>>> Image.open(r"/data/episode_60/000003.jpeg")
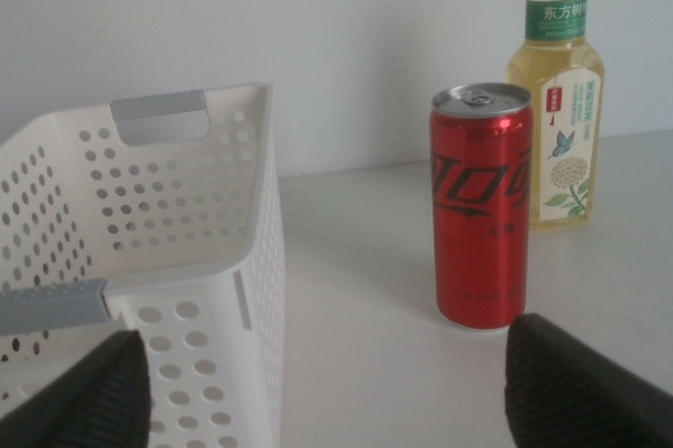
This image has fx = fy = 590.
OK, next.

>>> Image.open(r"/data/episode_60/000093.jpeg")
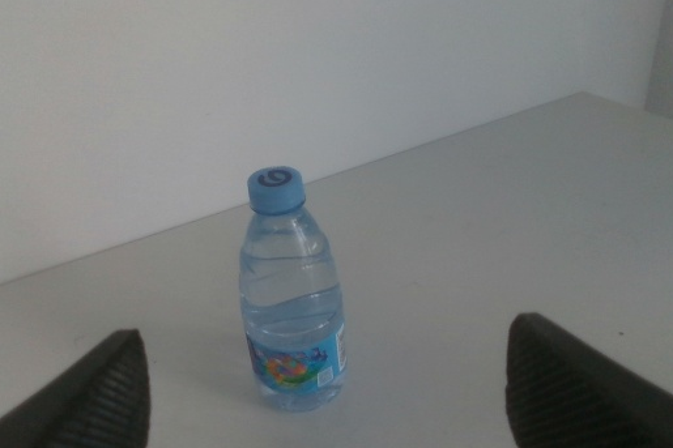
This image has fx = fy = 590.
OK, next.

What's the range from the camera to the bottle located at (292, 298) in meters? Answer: 0.351
